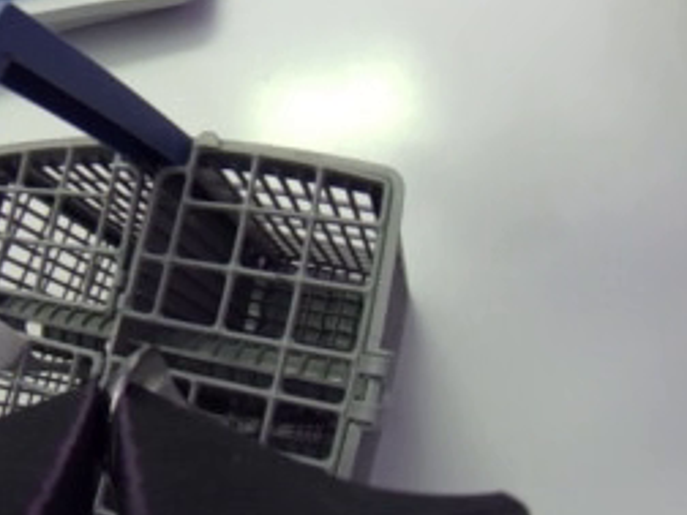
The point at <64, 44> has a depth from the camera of 11.3 centimeters.
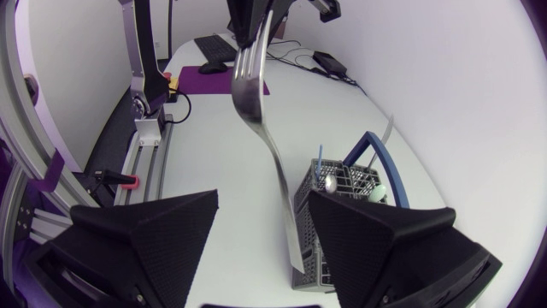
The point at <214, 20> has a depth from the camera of 212.8 centimeters.
